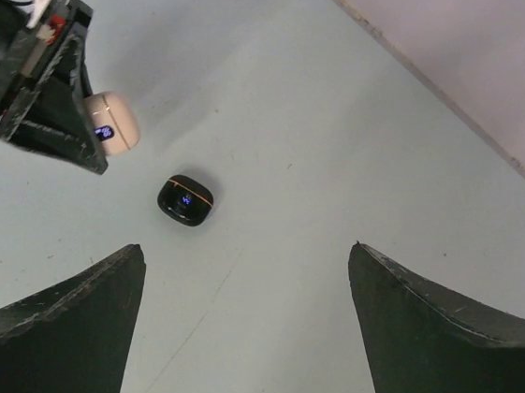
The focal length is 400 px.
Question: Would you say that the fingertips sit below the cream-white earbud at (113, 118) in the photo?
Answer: yes

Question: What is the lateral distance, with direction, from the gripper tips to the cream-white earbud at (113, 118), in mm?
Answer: 108 mm to the left

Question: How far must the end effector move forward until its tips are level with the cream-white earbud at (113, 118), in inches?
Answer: about 7.0 in

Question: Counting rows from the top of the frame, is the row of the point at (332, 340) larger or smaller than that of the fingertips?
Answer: larger

